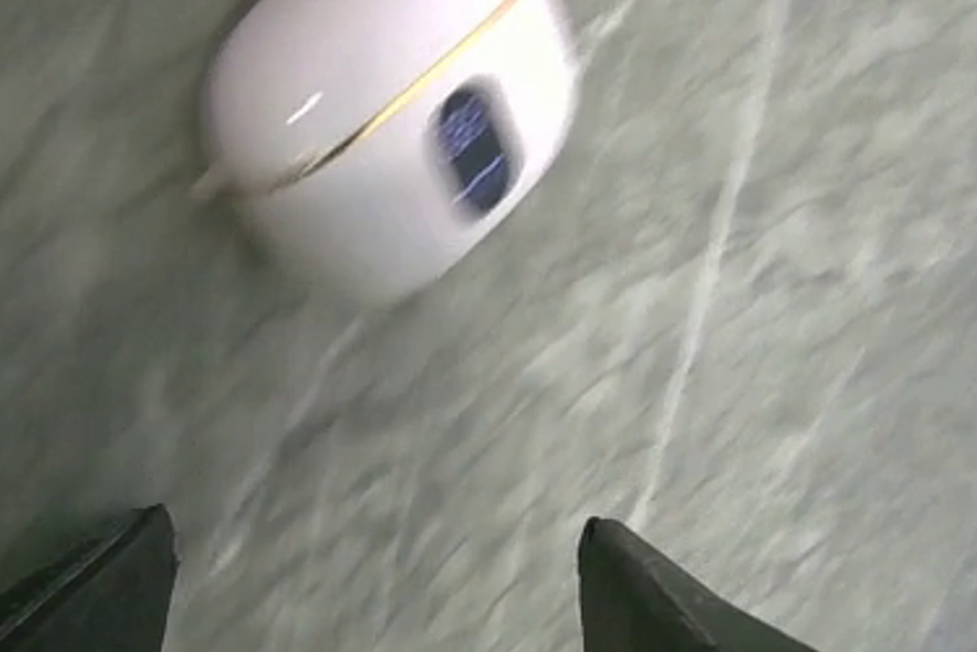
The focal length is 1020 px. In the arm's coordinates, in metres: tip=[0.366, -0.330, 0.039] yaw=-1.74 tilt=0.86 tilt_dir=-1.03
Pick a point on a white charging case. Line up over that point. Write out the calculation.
White charging case: pixel (392, 95)
Spot straight below the gripper: (282, 481)
Gap right in the picture ≈ 0.001 m
Gap up in the picture ≈ 0.062 m
Picture right, in the arm's axes = (cos(yaw), sin(yaw)) = (cos(-1.74), sin(-1.74)) = (-0.168, -0.986)
Picture up, in the arm's axes = (-sin(yaw), cos(yaw)) = (0.986, -0.168)
Move = gap right × picture right + gap up × picture up = 0.001 × (-0.168, -0.986) + 0.062 × (0.986, -0.168) = (0.061, -0.011) m
Target = tip + move = (0.366, -0.330) + (0.061, -0.011) = (0.427, -0.341) m
Length of the move = √(0.061² + (-0.011)²) = 0.062 m
Lined up before the move (within 0.02 m)? 0.062 ≥ 0.02, so no
